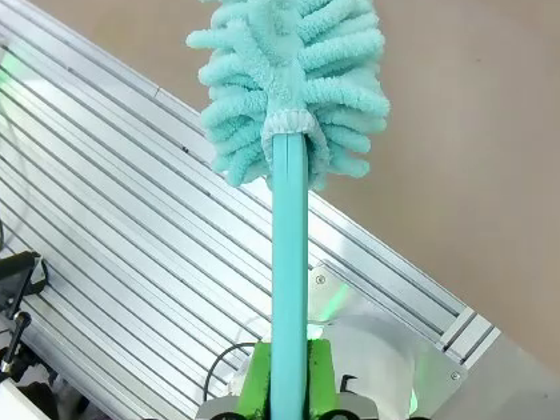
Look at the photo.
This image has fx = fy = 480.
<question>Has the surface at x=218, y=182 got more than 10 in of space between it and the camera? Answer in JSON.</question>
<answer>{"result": true}</answer>
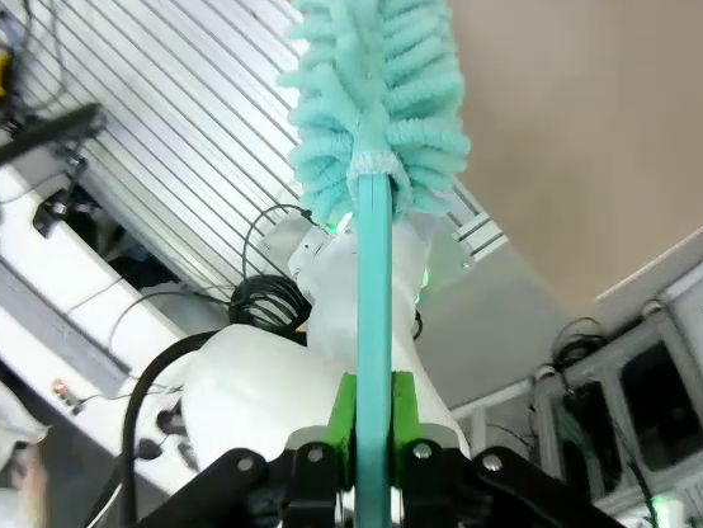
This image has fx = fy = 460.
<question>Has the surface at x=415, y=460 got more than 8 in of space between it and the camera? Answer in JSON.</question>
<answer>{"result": false}</answer>
